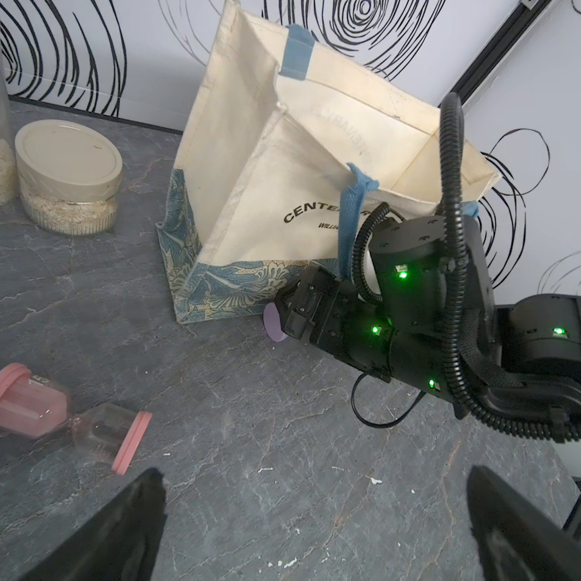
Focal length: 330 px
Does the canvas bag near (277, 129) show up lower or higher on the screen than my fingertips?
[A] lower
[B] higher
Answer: [B]
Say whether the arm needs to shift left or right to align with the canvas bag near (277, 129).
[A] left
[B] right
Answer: [A]
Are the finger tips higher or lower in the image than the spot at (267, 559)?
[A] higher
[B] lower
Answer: [A]
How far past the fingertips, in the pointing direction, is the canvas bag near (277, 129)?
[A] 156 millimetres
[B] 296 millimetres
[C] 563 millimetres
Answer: [A]
